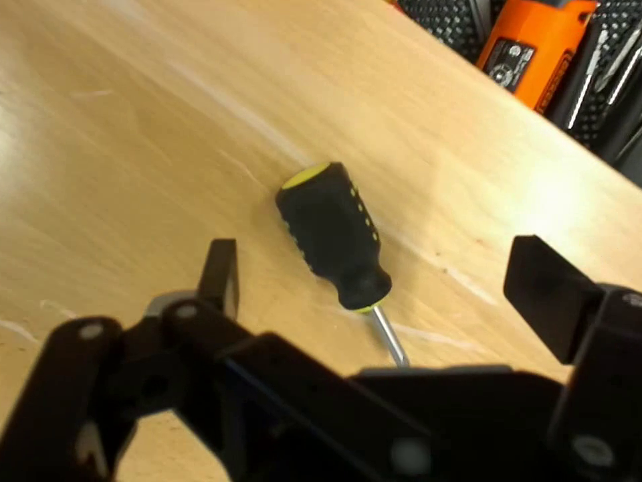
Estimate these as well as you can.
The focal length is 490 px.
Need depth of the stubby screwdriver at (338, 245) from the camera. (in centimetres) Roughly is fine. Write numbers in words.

Twenty-three centimetres.

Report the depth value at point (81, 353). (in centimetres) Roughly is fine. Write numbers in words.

Ten centimetres.

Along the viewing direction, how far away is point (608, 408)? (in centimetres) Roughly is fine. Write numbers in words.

Eight centimetres.

